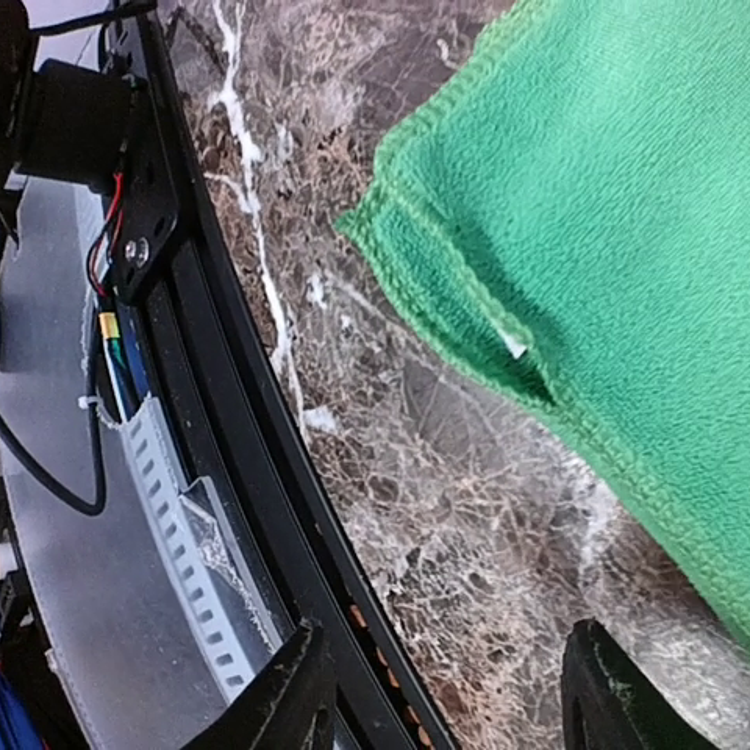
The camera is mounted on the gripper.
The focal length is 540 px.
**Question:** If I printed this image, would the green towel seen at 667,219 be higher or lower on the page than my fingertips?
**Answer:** higher

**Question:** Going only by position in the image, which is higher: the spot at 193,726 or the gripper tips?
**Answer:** the gripper tips

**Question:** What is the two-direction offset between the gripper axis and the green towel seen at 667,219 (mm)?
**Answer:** 41 millimeters to the right and 74 millimeters up

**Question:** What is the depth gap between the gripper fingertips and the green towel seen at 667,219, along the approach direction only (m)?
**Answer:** ~0.035 meters

